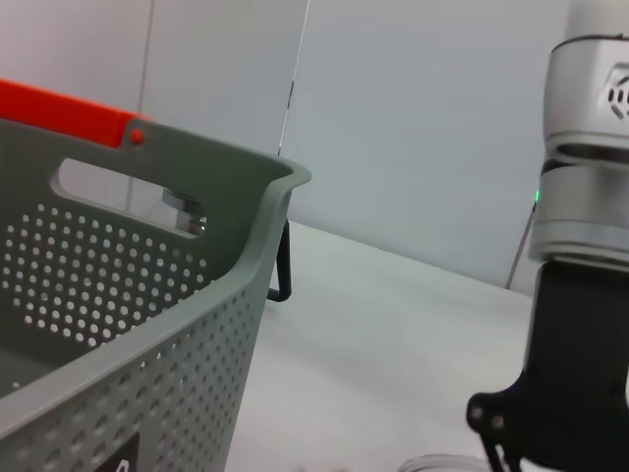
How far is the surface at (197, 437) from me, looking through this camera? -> Approximately 271 millimeters.
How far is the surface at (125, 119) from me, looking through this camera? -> Approximately 369 millimeters.
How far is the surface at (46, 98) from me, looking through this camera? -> Approximately 377 millimeters.
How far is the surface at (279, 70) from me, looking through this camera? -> Approximately 857 millimeters.
